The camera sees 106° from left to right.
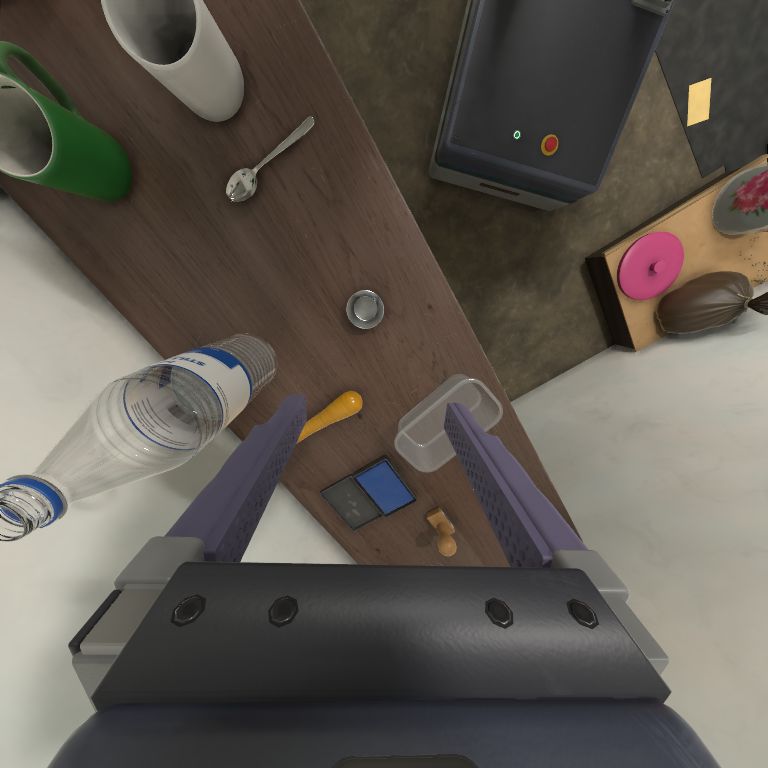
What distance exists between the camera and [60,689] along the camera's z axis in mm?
199

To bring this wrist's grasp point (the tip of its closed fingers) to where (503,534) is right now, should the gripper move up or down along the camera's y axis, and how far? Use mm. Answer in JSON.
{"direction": "down", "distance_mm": 33}

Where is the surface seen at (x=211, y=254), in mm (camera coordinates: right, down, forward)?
(-234, -176, 387)

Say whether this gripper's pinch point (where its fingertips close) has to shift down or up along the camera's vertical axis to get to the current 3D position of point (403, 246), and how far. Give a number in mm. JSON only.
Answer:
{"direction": "up", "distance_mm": 205}

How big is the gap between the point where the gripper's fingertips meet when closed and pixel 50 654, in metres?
0.295

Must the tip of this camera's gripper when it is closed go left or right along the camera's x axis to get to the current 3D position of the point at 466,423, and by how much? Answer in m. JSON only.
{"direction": "right", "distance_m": 0.045}

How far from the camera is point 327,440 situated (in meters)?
0.490

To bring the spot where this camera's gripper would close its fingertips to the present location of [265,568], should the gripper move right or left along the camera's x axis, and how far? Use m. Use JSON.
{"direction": "left", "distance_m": 0.018}

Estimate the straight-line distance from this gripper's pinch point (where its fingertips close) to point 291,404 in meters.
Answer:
0.048

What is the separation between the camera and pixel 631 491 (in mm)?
746

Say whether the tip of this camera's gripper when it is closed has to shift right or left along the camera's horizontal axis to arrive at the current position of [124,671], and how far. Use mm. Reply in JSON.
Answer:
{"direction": "left", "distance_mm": 31}

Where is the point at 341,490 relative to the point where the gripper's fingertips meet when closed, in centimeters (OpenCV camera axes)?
(-7.4, 17.9, 35.6)

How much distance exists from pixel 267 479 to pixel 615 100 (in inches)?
48.27

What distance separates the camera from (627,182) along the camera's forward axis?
3.464 feet

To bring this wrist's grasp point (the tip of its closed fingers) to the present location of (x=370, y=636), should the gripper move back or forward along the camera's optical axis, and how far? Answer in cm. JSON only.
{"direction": "back", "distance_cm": 12.2}

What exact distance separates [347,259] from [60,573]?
1.377 ft

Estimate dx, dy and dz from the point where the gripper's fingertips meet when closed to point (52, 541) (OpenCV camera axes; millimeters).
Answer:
(-268, 113, 66)

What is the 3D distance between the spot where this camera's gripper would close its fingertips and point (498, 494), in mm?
84

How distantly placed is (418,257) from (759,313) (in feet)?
4.484

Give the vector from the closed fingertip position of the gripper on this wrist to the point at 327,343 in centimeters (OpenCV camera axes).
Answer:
(-8.2, -7.8, 26.6)
